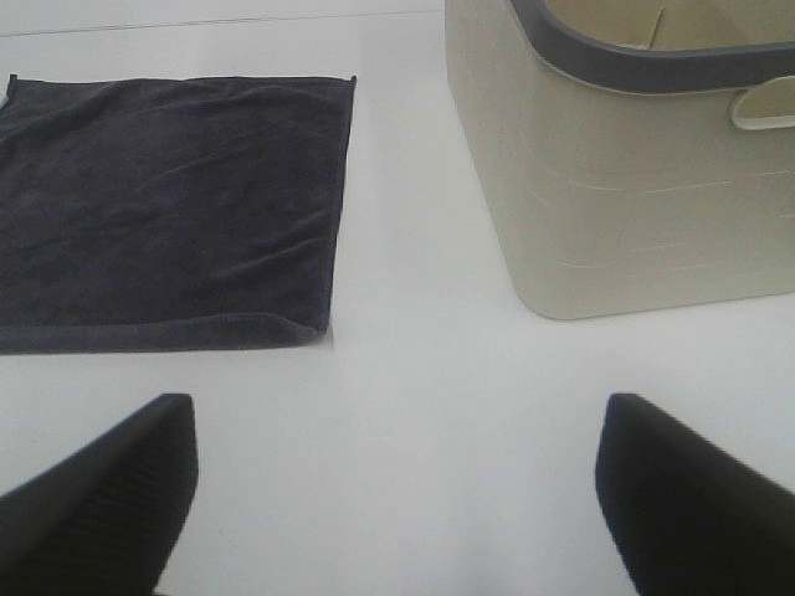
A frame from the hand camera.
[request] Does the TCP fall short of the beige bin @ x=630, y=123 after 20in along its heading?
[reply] no
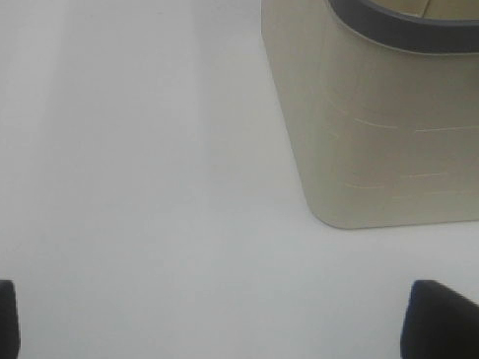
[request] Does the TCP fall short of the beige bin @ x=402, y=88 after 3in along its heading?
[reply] yes
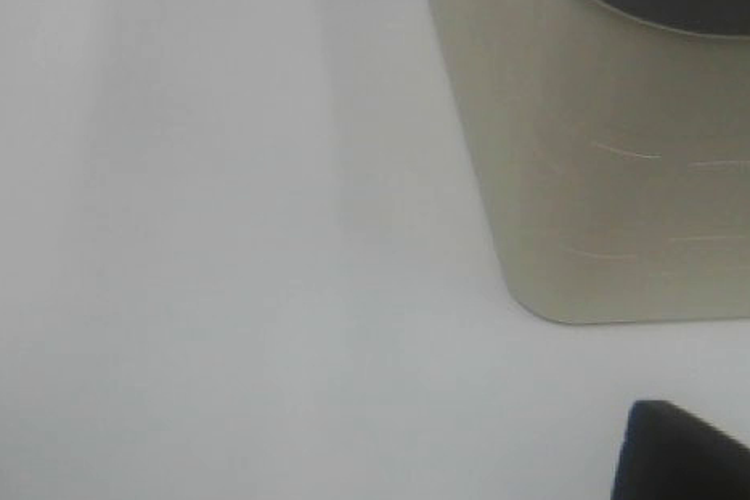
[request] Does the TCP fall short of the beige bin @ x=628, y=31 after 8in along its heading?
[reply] no
